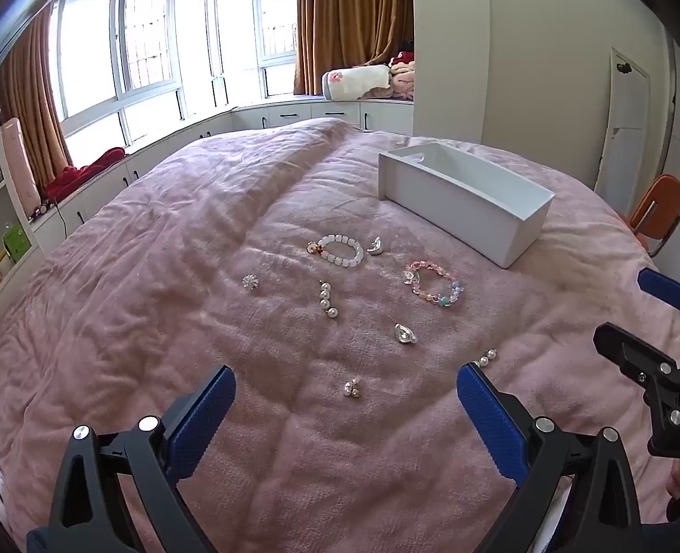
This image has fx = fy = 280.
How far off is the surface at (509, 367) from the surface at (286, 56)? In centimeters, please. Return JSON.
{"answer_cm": 280.9}
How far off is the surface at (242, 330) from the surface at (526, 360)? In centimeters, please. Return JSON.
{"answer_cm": 34.2}
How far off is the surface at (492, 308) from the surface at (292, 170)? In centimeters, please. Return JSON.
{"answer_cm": 49.7}
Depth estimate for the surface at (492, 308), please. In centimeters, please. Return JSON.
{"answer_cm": 32.4}
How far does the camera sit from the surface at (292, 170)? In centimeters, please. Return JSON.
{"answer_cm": 58.8}
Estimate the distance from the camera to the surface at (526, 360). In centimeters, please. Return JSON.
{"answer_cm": 26.8}
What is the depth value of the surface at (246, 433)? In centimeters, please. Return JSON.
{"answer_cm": 21.9}
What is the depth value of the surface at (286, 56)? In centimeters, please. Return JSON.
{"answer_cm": 191.8}
